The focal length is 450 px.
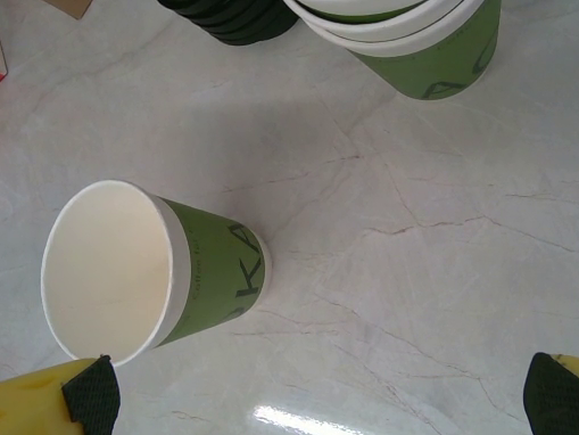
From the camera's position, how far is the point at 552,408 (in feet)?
0.266

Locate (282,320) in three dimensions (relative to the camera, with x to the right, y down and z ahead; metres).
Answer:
(-0.004, 0.066, 0.290)

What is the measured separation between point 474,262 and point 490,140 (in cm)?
6.8

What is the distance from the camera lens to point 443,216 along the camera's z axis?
0.248 meters

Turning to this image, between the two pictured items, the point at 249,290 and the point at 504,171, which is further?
the point at 249,290

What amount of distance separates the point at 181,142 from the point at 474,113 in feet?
0.694

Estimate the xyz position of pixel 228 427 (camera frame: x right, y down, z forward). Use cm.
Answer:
(-4.1, 14.1, 30.3)

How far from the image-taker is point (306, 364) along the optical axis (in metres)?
0.280

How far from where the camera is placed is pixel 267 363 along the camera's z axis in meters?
0.293

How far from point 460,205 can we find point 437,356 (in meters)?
0.085

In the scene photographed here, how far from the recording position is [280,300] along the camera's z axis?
293 mm

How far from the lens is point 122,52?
38.5 cm

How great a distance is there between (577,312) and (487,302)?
4.2 centimetres

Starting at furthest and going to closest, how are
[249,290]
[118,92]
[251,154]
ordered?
[118,92]
[251,154]
[249,290]

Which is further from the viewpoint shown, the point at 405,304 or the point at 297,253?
the point at 297,253

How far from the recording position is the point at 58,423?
3.01 inches

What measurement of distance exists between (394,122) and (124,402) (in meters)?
0.286

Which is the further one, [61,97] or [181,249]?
[61,97]

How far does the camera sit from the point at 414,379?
0.814ft

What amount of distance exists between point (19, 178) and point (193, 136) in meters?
0.210

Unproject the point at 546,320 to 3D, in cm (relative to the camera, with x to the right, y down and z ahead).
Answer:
(13.1, 5.2, 22.0)

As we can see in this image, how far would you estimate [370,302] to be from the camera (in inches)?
10.41

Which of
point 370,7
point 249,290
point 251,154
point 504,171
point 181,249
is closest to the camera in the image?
point 370,7
